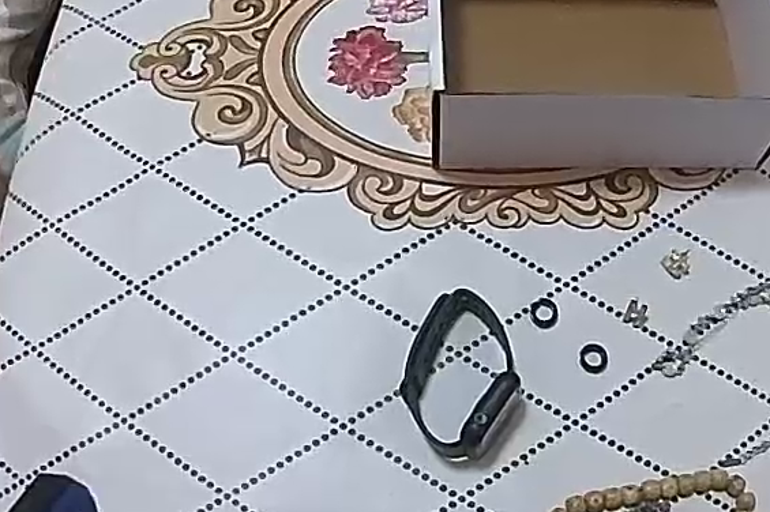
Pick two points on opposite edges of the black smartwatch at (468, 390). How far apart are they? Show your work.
Real size: about 6.1 cm
Opposite edges: (426, 316), (495, 436)
Size in the image = sqrt((495 - 426)^2 + (436 - 316)^2) = 138 px
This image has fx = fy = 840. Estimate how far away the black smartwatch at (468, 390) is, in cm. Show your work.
Distance = focal length * real size / size in the image = 840 * 6.1 / 138 = 37.1 cm
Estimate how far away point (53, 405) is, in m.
0.363
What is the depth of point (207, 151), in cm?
41.9
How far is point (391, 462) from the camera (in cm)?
35.8
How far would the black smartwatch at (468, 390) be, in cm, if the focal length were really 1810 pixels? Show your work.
Distance = focal length * real size / size in the image = 1810 * 6.1 / 138 = 80.0 cm
